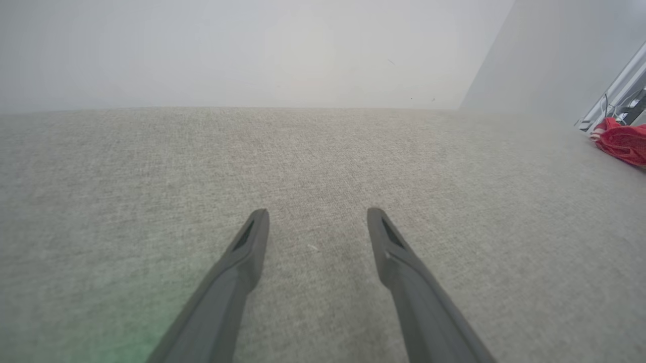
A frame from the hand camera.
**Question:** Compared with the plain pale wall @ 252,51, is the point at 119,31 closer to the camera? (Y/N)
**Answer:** Y.

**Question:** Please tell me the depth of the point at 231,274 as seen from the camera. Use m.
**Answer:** 0.071 metres.

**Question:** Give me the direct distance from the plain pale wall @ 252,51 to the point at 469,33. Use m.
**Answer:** 0.462 metres.

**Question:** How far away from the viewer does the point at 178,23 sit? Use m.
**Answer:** 0.285 metres.

